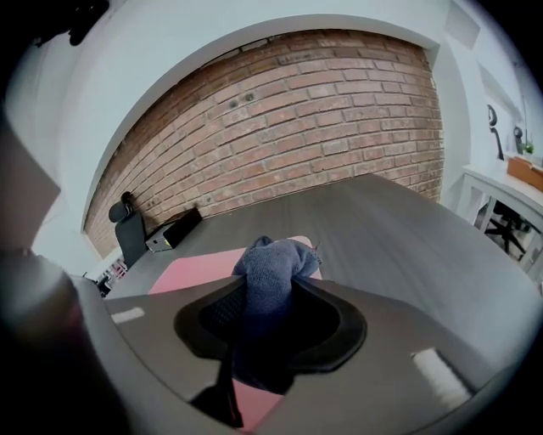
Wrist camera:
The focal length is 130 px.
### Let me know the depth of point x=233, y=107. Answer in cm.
Around 42.7cm

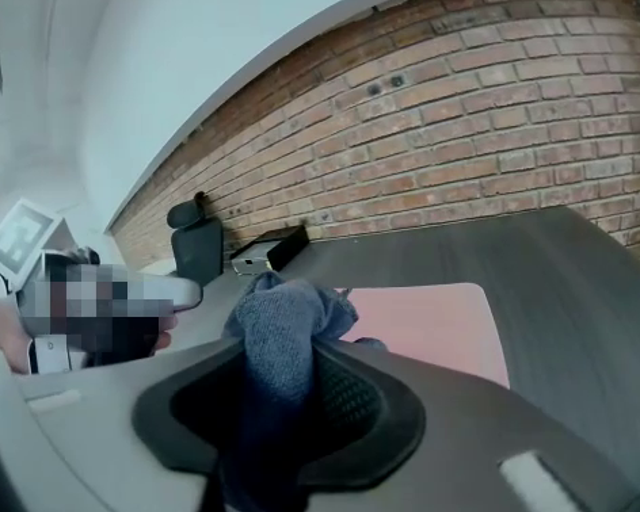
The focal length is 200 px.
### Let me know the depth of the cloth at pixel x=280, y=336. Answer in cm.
Around 9.7cm

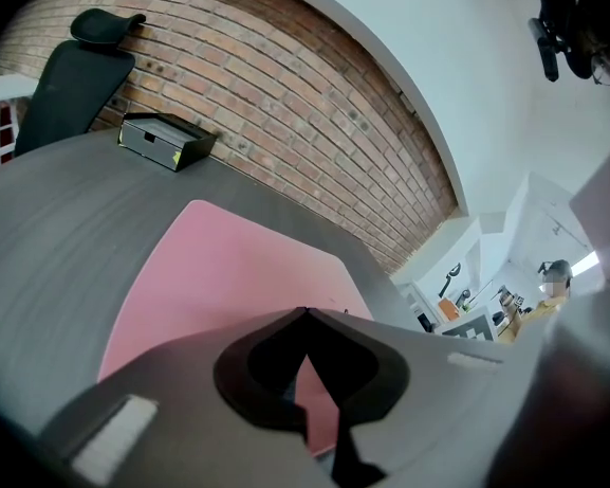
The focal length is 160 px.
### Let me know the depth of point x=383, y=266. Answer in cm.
Around 118.7cm

